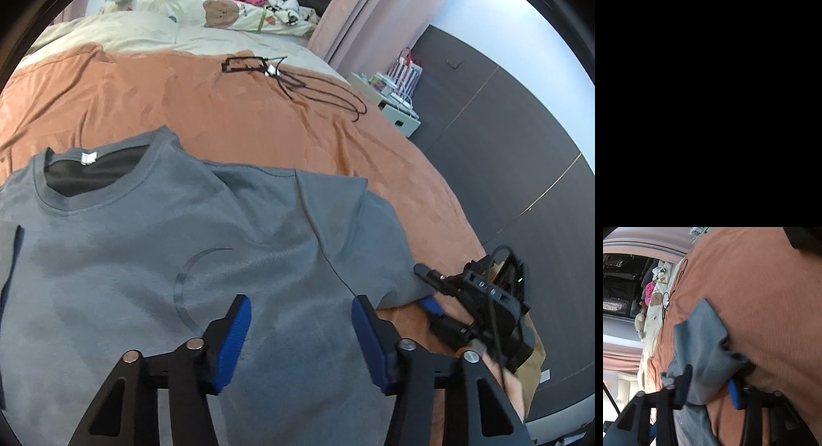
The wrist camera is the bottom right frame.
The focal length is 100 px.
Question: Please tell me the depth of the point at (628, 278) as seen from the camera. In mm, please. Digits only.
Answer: 1012

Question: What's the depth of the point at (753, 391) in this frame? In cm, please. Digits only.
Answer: 6.8

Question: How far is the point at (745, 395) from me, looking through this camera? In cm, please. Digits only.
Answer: 6.8

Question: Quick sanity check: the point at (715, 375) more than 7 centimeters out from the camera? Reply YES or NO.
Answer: YES

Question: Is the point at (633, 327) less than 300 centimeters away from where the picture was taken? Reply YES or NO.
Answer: YES

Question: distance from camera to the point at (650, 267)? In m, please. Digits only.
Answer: 1.193

